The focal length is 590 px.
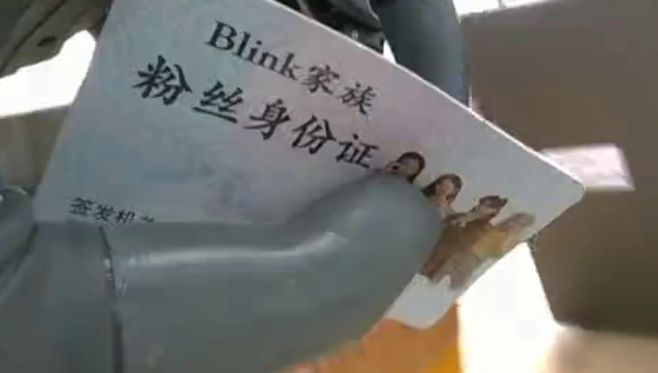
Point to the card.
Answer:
[280,129]

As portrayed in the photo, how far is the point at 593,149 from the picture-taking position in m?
0.346

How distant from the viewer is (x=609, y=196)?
35.5 cm

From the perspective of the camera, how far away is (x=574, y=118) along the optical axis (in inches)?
13.55

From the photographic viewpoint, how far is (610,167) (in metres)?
0.345

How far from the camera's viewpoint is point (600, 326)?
40.8 cm
